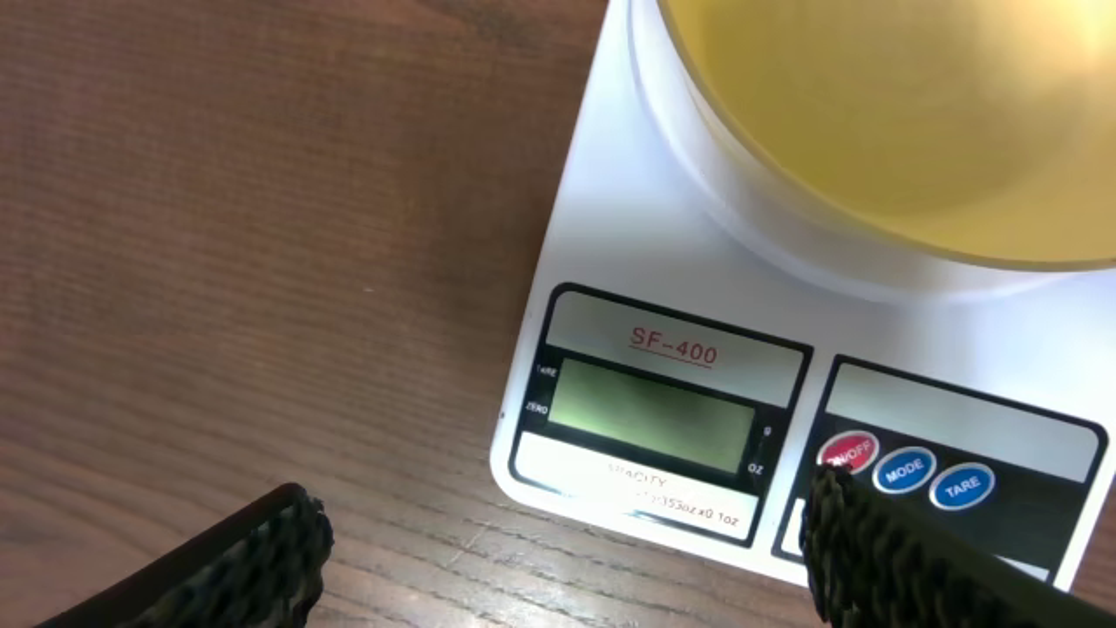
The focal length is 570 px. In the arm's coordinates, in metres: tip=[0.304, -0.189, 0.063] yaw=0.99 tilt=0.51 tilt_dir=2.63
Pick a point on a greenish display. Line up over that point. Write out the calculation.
Greenish display: at (654, 410)
Going straight down, the gripper lands at: (566, 453)
Gap right in the picture ≈ 0.023 m
Gap up in the picture ≈ 0.012 m
Picture right, in the arm's axes = (cos(yaw), sin(yaw)) = (cos(0.99), sin(0.99)) = (0.549, 0.836)
Picture up, in the arm's axes = (-sin(yaw), cos(yaw)) = (-0.836, 0.549)
Move = gap right * picture right + gap up * picture up = 0.023 * (0.549, 0.836) + 0.012 * (-0.836, 0.549) = (0.003, 0.026) m
Target = tip + move = (0.304, -0.189) + (0.003, 0.026) = (0.307, -0.163) m
Length of the move = sqrt(0.003^2 + 0.026^2) = 0.026 m
Lined up before moving (within 0.02 m)? 0.026 >= 0.02, so no
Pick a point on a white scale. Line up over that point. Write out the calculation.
White scale: at (609, 262)
Going straight down, the gripper lands at: (566, 453)
Gap right in the picture ≈ 0.011 m
Gap up in the picture ≈ 0.050 m
Picture right, in the arm's axes = (cos(yaw), sin(yaw)) = (cos(0.99), sin(0.99)) = (0.549, 0.836)
Picture up, in the arm's axes = (-sin(yaw), cos(yaw)) = (-0.836, 0.549)
Move = gap right * picture right + gap up * picture up = 0.011 * (0.549, 0.836) + 0.050 * (-0.836, 0.549) = (-0.036, 0.037) m
Target = tip + move = (0.304, -0.189) + (-0.036, 0.037) = (0.268, -0.152) m
Length of the move = sqrt((-0.036)^2 + 0.037^2) = 0.052 m
Lined up before moving (within 0.02 m)? 0.052 >= 0.02, so no
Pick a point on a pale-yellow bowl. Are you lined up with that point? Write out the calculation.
Pale-yellow bowl: at (872, 121)
Going straight down, the gripper lands at: (566, 453)
Gap right in the picture ≈ 0.071 m
Gap up in the picture ≈ 0.081 m
Picture right, in the arm's axes = (cos(yaw), sin(yaw)) = (cos(0.99), sin(0.99)) = (0.549, 0.836)
Picture up, in the arm's axes = (-sin(yaw), cos(yaw)) = (-0.836, 0.549)
Move = gap right * picture right + gap up * picture up = 0.071 * (0.549, 0.836) + 0.081 * (-0.836, 0.549) = (-0.029, 0.104) m
Target = tip + move = (0.304, -0.189) + (-0.029, 0.104) = (0.275, -0.085) m
Length of the move = sqrt((-0.029)^2 + 0.104^2) = 0.108 m
Lined up (within 0.02 m)? 0.108 >= 0.02, so no
